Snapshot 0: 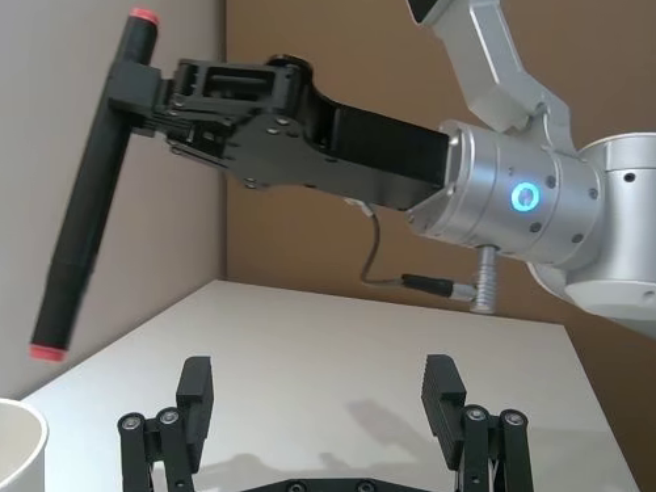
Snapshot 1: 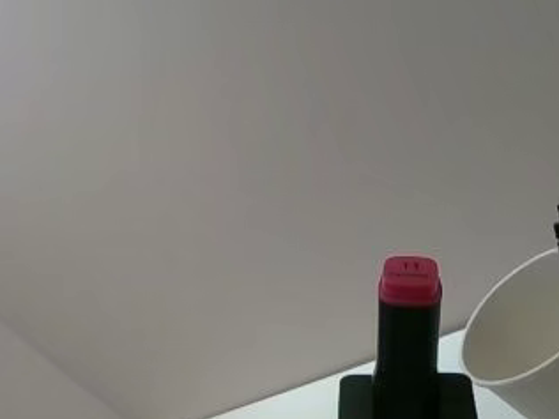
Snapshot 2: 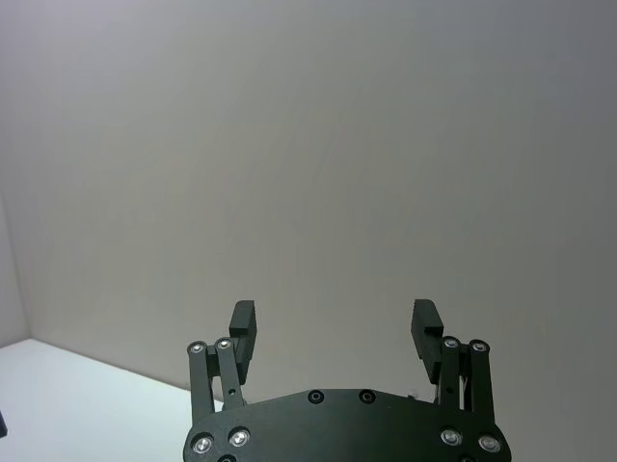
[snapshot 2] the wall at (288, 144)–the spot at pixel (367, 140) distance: 7.9cm
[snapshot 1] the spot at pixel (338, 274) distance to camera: 62.7cm
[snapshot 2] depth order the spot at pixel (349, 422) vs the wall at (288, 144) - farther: the wall at (288, 144)
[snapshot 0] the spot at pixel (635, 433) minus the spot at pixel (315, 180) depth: 49.3cm
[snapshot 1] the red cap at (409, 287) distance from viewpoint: 14.6cm
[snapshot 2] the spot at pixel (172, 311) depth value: 49.1cm
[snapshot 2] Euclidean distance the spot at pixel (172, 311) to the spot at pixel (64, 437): 17.5cm
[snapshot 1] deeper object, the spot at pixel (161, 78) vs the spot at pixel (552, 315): the spot at pixel (161, 78)
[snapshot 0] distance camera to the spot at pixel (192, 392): 15.5cm
